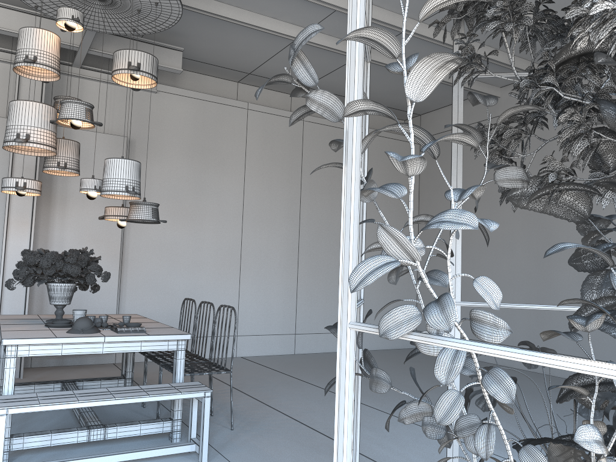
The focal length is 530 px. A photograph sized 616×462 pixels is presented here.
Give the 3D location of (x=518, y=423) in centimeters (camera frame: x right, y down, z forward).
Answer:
(92, 84, 233)

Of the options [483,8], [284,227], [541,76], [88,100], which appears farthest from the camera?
[284,227]

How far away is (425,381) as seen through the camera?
6.58 meters

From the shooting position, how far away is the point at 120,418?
448cm

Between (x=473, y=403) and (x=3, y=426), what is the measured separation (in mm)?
4321

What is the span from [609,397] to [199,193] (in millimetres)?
6525

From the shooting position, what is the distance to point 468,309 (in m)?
8.70

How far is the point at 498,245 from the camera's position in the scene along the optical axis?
827cm

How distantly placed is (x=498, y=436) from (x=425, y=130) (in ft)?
12.9

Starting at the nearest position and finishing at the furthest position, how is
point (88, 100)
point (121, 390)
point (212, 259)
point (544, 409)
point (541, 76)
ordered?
point (541, 76), point (121, 390), point (544, 409), point (88, 100), point (212, 259)

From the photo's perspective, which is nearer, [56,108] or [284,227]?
[56,108]

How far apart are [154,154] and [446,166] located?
4949 millimetres

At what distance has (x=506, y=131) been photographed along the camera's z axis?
229 cm

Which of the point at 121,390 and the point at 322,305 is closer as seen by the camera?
the point at 121,390

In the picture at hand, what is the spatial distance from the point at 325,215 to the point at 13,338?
5.93m

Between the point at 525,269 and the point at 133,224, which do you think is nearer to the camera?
the point at 133,224

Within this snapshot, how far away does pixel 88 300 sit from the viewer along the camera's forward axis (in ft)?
22.2

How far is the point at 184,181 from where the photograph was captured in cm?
765

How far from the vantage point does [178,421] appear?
3949mm

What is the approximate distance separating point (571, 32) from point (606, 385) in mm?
1041

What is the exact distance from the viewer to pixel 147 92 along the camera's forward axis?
745 cm

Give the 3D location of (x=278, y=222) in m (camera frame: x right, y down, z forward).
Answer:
(-0.47, -0.13, 8.38)

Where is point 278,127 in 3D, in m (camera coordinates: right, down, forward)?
(-0.47, -1.64, 8.47)
